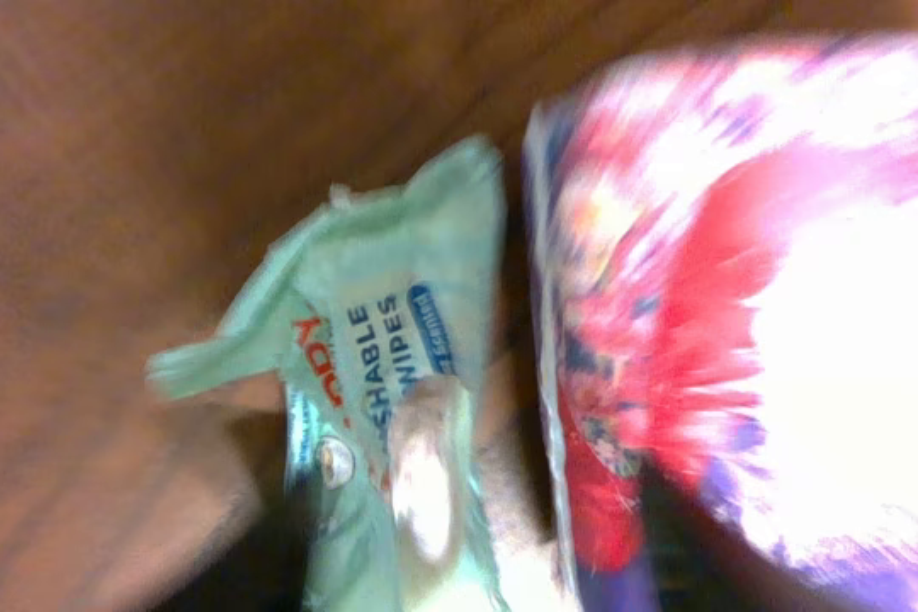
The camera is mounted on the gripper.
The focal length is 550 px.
which way in the cam pic up or down so the jaws face the green packet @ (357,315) Answer: up
how far do I still have to push forward to be even with the green packet Answer: 0.05 m
